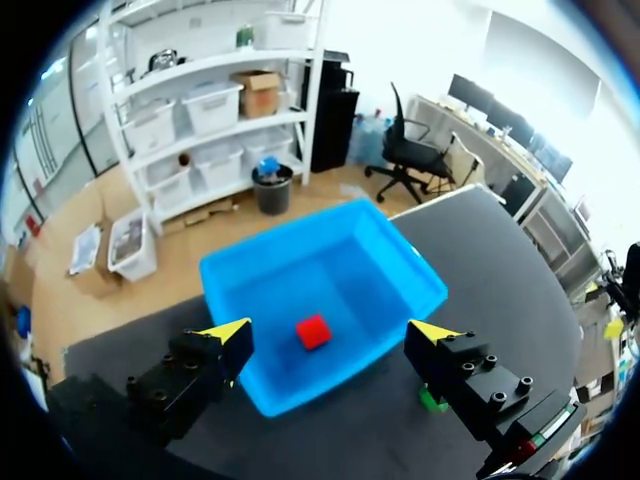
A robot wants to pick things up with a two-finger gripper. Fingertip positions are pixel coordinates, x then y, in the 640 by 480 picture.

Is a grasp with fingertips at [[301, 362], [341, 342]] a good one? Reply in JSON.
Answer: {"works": false, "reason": "blocked"}

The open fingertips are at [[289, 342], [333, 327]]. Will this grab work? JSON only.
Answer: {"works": true}

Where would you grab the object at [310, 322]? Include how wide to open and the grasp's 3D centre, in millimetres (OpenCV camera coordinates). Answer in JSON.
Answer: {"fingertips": [[291, 344], [332, 326]], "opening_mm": 52, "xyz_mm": [-19, 104, 225]}

